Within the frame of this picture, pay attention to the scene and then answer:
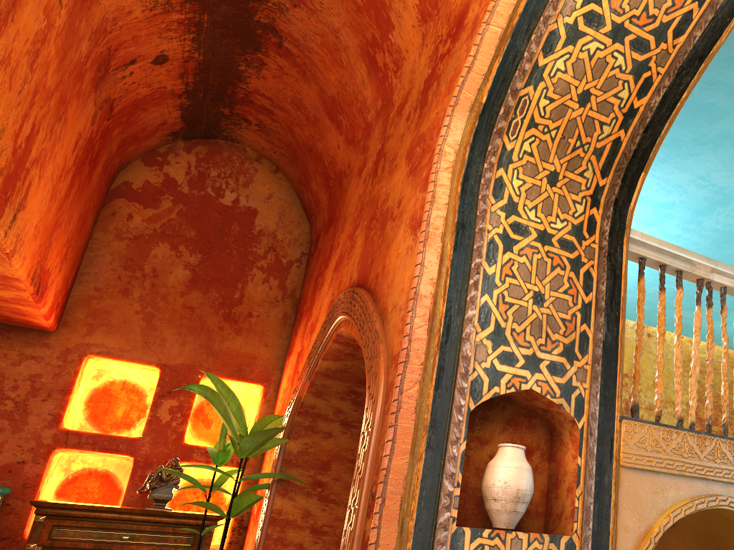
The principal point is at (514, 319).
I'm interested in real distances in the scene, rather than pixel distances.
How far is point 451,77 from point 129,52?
3105 millimetres

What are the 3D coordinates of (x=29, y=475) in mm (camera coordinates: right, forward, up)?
(-4249, 5384, -1381)

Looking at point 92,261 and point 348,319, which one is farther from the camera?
point 92,261

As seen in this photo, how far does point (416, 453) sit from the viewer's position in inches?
104

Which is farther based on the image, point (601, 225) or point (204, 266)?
point (204, 266)

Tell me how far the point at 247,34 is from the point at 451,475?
4.63 m

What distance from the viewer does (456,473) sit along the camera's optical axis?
8.85 feet

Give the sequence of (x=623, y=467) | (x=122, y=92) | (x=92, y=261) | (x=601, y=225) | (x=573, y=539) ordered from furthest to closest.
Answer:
(x=92, y=261) → (x=122, y=92) → (x=601, y=225) → (x=623, y=467) → (x=573, y=539)

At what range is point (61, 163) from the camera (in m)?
4.38

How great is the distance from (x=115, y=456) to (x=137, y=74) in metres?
3.61

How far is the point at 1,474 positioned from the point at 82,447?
60 cm

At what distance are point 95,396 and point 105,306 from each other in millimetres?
1105

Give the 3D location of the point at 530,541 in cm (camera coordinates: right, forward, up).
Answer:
(9, 280, -102)

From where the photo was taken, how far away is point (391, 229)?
3876mm

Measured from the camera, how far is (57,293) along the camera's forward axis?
535 centimetres

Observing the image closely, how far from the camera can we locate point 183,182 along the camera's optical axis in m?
6.59

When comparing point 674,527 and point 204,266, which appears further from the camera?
point 204,266

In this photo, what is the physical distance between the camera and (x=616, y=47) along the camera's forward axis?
314cm

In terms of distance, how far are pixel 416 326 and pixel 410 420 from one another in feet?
1.40

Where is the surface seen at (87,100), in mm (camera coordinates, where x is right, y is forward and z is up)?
(-3220, 4570, 1634)

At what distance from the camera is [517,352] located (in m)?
3.01

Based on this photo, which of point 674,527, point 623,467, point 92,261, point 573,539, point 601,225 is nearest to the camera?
point 573,539

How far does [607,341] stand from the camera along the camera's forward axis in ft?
10.8
